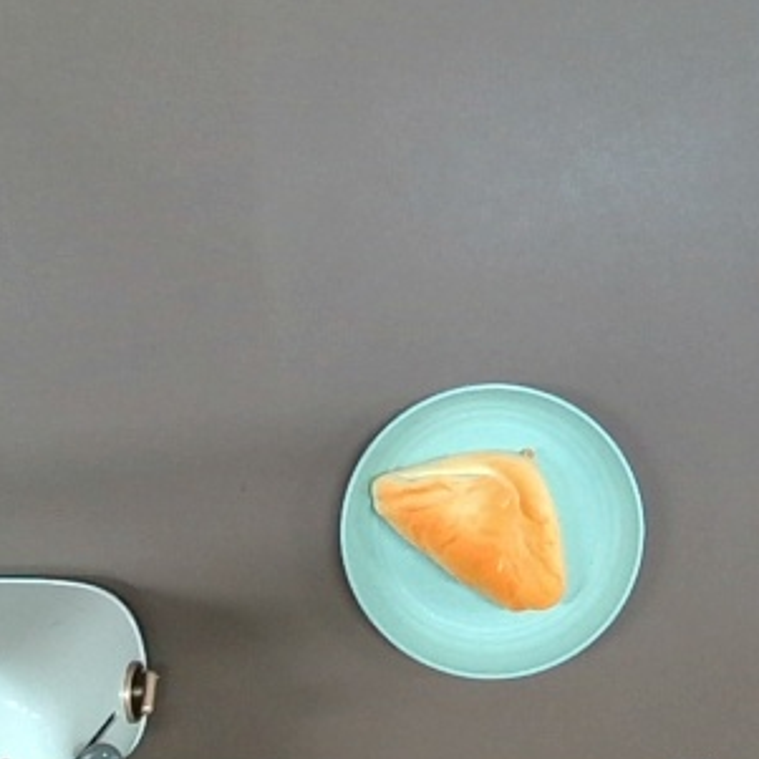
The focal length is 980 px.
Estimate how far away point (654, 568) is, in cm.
66.8
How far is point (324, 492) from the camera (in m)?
0.66
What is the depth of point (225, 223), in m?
0.63
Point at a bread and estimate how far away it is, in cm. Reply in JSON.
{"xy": [475, 510], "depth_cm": 61.4}
